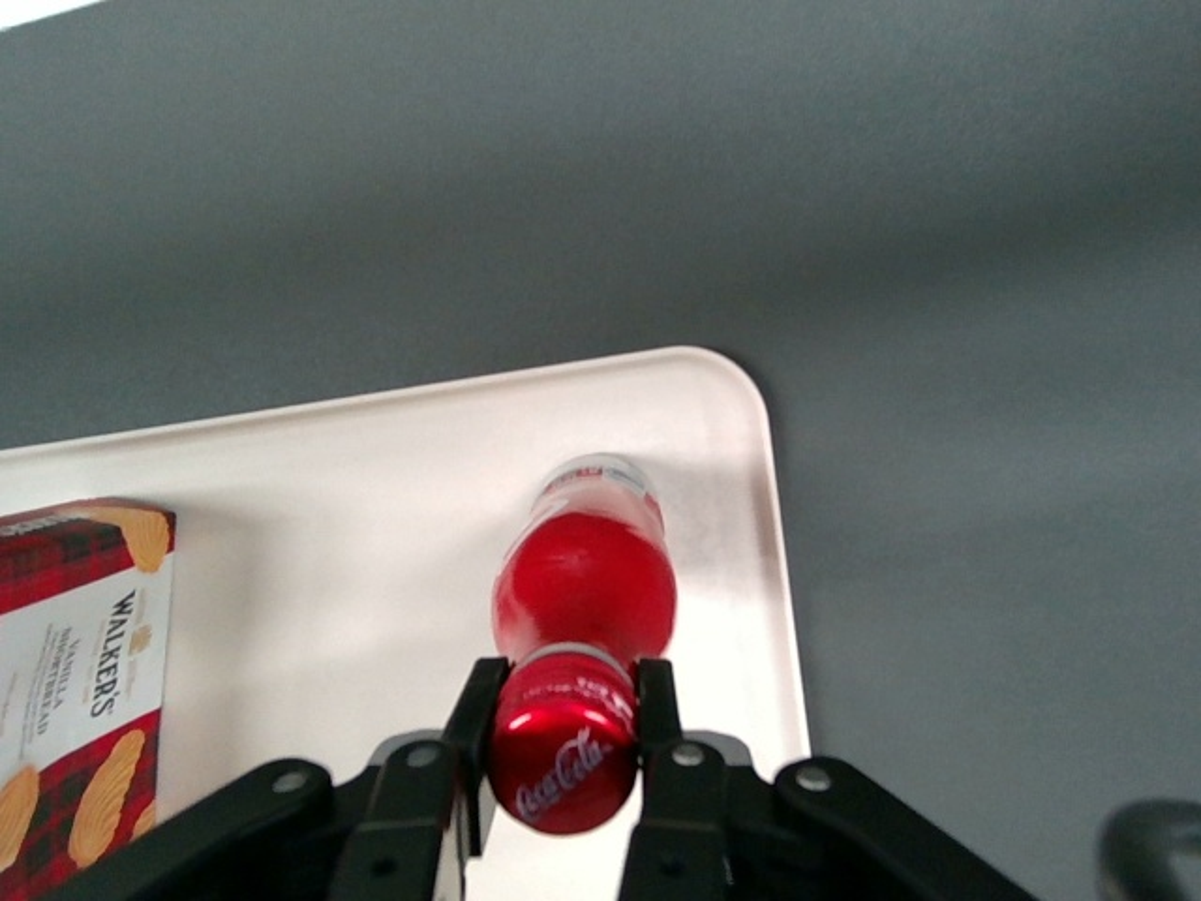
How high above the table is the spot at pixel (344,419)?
0.0 centimeters

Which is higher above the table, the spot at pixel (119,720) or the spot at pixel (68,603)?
The spot at pixel (68,603)

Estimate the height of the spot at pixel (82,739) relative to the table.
5.3 centimeters

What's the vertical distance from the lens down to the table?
30.4 centimeters

